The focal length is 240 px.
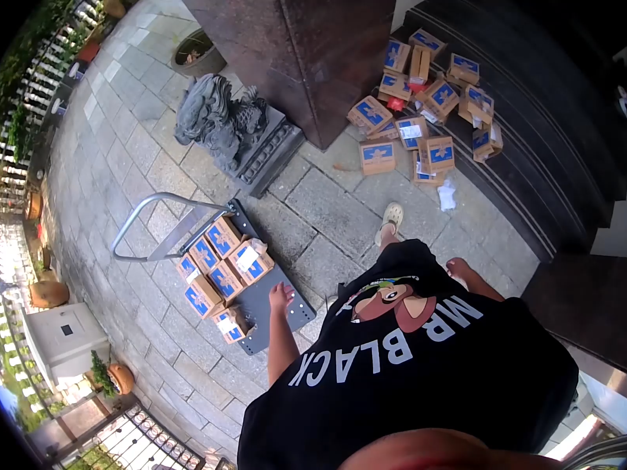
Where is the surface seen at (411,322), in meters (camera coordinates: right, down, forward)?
(0.119, 0.109, 0.266)

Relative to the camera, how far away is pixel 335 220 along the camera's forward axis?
59.86 inches

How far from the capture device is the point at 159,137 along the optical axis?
1752 mm

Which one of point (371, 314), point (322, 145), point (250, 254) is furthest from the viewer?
point (322, 145)

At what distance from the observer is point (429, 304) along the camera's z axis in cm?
27.7

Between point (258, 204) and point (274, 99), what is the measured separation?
0.69m

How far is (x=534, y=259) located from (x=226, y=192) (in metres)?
2.41

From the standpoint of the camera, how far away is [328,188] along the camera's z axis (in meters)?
1.53

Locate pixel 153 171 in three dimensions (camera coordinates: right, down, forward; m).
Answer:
(-1.444, -0.554, 1.766)

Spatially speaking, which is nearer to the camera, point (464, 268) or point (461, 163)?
point (464, 268)

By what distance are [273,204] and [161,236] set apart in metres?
1.08

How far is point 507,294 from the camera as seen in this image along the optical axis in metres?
1.33

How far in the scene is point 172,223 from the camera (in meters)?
1.75

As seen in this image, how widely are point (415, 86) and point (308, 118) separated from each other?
70.1 cm

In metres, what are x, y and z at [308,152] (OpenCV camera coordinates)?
(-0.039, -0.540, 1.537)

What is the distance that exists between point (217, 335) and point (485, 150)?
225.7 centimetres

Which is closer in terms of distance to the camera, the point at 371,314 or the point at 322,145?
the point at 371,314

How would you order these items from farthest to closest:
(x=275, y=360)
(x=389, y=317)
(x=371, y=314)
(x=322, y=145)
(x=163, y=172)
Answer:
1. (x=163, y=172)
2. (x=322, y=145)
3. (x=275, y=360)
4. (x=371, y=314)
5. (x=389, y=317)

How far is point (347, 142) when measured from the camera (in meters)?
1.51

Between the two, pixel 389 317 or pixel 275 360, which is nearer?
pixel 389 317

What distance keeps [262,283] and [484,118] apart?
1635 millimetres

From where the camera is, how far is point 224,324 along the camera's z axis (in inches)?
52.35

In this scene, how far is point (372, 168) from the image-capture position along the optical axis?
4.543ft
